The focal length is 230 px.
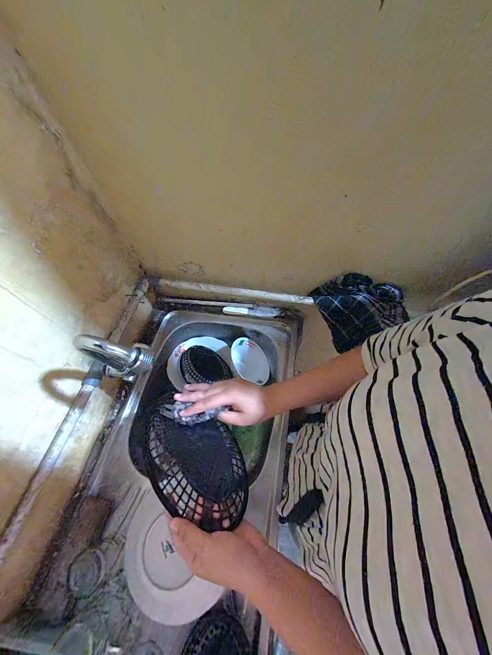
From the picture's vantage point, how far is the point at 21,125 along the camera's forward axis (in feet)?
1.138

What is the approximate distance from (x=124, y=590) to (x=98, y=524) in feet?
0.410

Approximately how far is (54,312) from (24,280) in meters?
0.075

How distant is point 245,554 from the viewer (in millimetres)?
277

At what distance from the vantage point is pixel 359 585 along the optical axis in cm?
20.0

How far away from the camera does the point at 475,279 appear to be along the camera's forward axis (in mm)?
434

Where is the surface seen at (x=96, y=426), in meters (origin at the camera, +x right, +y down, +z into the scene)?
(-0.358, 0.238, 0.559)

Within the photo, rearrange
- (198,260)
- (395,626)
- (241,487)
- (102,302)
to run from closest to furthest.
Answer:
(395,626)
(241,487)
(102,302)
(198,260)

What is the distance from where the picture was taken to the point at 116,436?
0.583m

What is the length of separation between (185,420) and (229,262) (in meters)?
0.397

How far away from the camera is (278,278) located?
61.4 cm

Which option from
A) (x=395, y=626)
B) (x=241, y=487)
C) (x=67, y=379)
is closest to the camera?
(x=395, y=626)

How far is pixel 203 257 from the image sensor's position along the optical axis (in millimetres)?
597

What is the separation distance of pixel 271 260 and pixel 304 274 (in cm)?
9.3

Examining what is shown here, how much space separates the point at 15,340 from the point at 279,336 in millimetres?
562

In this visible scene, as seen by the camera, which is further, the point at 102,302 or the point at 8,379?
the point at 102,302

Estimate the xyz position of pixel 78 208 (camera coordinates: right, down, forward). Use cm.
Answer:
(-32.4, -23.0, 45.1)

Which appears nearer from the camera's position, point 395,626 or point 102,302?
point 395,626

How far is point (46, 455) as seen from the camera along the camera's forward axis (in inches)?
17.00

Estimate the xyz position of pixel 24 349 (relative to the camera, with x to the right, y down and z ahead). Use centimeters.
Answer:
(-36.3, 3.7, 38.2)

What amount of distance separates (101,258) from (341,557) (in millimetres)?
635

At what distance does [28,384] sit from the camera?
394 mm

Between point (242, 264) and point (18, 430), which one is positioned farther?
point (242, 264)
